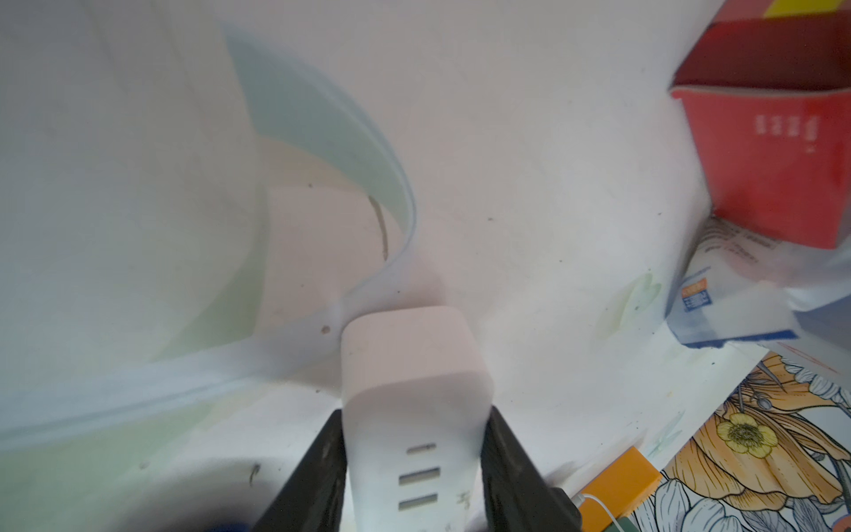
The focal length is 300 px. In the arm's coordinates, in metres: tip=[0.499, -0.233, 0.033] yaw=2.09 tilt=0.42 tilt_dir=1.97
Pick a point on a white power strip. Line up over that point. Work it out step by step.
White power strip: at (418, 385)
Where the gripper would land: (416, 426)
Gap right in the picture ≈ -0.004 m
Gap up in the picture ≈ 0.031 m
Picture right, in the arm's axes = (cos(yaw), sin(yaw)) = (cos(2.09), sin(2.09)) = (-0.496, 0.868)
Picture up, in the arm's axes = (-sin(yaw), cos(yaw)) = (-0.868, -0.496)
Move = gap right · picture right + gap up · picture up = -0.004 · (-0.496, 0.868) + 0.031 · (-0.868, -0.496) = (-0.025, -0.019) m
Goal = tip + move = (0.499, -0.233) + (-0.025, -0.019) = (0.474, -0.252) m
Length of the move = √((-0.025)² + (-0.019)²) = 0.031 m
Lined up before moving (within 0.02 m)? 0.031 ≥ 0.02, so no
